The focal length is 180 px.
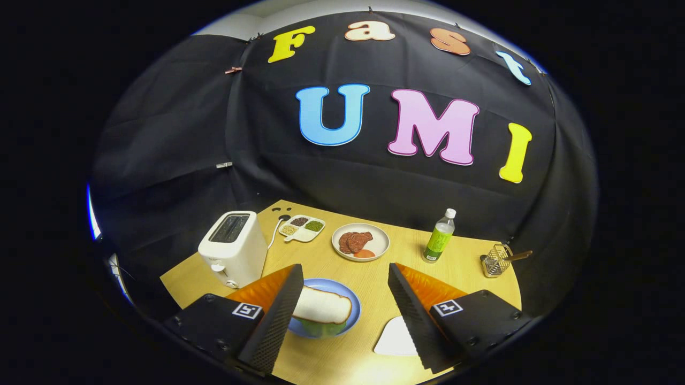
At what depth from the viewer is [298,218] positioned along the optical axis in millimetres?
753

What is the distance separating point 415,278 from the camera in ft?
0.362

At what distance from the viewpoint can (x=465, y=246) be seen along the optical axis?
579 millimetres

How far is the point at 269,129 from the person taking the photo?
0.811 metres

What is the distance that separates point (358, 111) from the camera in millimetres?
639

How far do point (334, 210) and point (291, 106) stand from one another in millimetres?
650

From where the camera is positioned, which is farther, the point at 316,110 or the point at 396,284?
the point at 316,110

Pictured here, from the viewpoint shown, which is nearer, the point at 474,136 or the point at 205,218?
the point at 474,136

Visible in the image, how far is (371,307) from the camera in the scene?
1.180ft

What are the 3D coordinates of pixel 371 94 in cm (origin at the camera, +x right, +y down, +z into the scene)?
(9.6, -49.1, 59.3)

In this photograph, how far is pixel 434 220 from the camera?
725 millimetres

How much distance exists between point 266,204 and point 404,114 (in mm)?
977

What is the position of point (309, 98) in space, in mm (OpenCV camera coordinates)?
(-177, -541, 672)

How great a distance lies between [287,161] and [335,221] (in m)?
0.437

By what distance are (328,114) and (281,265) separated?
0.706 meters

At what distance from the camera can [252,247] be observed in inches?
15.87

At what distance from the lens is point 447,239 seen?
17.98 inches

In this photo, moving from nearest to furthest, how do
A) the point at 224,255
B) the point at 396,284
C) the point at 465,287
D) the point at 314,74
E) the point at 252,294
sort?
the point at 252,294
the point at 396,284
the point at 224,255
the point at 465,287
the point at 314,74

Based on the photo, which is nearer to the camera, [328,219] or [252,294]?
[252,294]

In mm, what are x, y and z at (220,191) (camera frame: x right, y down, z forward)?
(-787, -60, 876)

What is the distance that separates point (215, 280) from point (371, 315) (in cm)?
46.1

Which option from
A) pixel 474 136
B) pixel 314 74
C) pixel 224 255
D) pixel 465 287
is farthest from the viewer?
pixel 314 74

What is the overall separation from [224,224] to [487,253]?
944 millimetres
